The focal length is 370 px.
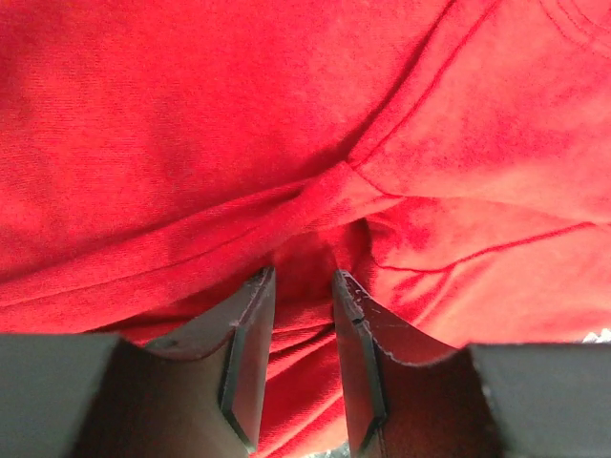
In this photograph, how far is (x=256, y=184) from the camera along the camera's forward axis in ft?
0.409

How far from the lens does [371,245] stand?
142mm

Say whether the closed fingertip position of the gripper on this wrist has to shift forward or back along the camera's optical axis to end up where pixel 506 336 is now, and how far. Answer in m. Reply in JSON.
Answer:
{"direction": "forward", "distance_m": 0.064}

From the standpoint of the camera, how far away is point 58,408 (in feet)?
0.101

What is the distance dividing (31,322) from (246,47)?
0.110m

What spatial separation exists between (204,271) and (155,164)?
0.123ft

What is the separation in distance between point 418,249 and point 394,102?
2.31 inches

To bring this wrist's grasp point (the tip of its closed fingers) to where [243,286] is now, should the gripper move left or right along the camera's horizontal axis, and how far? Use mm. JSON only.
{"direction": "left", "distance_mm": 19}

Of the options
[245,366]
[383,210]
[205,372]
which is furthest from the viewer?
[383,210]

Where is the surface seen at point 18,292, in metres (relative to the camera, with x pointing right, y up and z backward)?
(-0.090, -0.019, -0.114)

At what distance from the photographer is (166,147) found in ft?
0.370

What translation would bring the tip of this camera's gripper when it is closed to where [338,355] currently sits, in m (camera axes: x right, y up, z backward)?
(0.015, -0.032, -0.006)

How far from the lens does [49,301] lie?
118mm

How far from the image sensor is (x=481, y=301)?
0.191 m

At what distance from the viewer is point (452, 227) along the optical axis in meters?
0.157

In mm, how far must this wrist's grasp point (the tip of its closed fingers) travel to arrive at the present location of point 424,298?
52

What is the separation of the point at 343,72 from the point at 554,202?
0.107 metres

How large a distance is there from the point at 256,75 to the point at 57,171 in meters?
0.064

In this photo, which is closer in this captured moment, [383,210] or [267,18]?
[267,18]

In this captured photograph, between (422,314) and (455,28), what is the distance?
0.108 m

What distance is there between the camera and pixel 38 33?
0.094m

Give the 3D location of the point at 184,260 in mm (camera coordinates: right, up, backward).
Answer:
(-41, -10, -124)

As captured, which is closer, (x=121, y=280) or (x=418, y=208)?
(x=121, y=280)

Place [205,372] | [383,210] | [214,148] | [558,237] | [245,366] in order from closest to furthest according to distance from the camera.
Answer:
[205,372] < [245,366] < [214,148] < [383,210] < [558,237]

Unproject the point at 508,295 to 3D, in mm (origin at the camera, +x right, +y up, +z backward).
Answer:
(108, -34, -197)

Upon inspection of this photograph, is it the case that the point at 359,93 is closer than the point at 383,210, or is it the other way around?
the point at 359,93

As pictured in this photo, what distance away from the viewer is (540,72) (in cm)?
13.3
